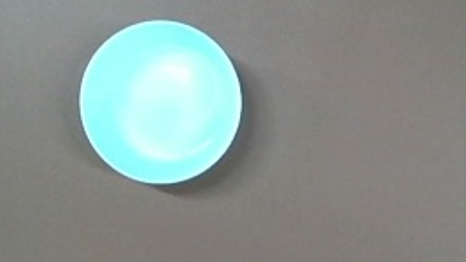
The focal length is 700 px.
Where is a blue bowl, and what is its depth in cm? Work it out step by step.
Pixel: (160, 99)
Edge pixels: (79, 102), (242, 102)
Size in pixels = 242 − 79 = 163 px
Actual size ≈ 12.4 cm
Distance = focal length × actual size / size in pixels = 700 × 12.4 / 163 = 53.3 cm
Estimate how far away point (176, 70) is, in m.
0.545
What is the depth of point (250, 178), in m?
0.557
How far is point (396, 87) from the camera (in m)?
0.549
